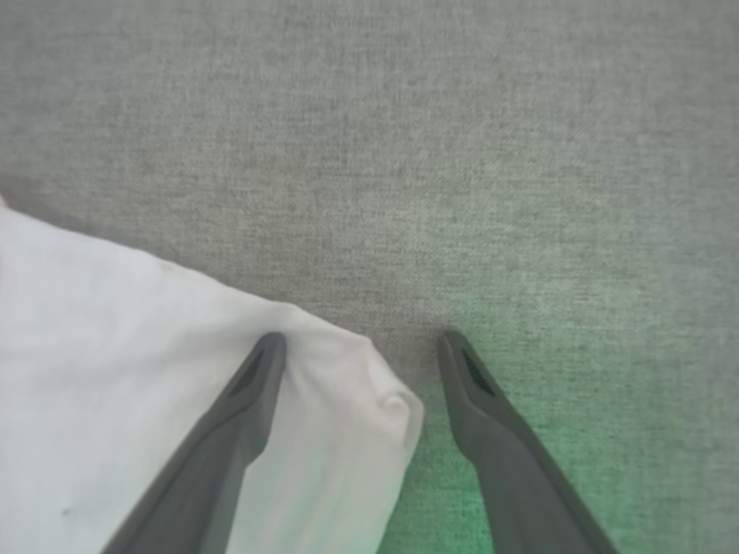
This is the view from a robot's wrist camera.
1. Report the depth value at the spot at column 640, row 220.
0.102m
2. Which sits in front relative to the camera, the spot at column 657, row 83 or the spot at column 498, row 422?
the spot at column 498, row 422
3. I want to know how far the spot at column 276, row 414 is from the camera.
0.095m
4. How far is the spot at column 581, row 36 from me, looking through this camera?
0.109m
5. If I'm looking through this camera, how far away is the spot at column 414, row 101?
0.105m
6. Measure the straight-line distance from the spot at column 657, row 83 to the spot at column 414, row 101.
0.069m
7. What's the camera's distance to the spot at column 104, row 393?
0.094m
